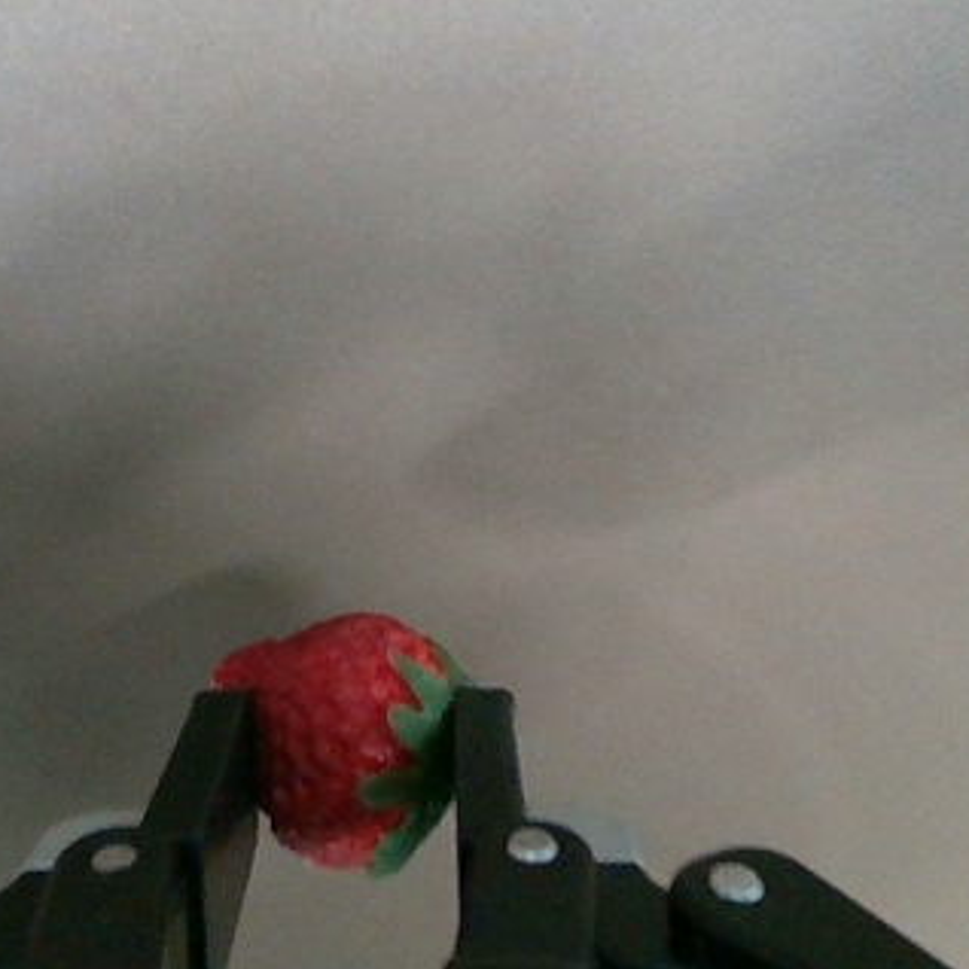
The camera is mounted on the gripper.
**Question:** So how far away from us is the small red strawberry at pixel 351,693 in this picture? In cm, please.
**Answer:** roughly 15 cm

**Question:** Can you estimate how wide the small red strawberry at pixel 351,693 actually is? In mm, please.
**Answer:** roughly 25 mm

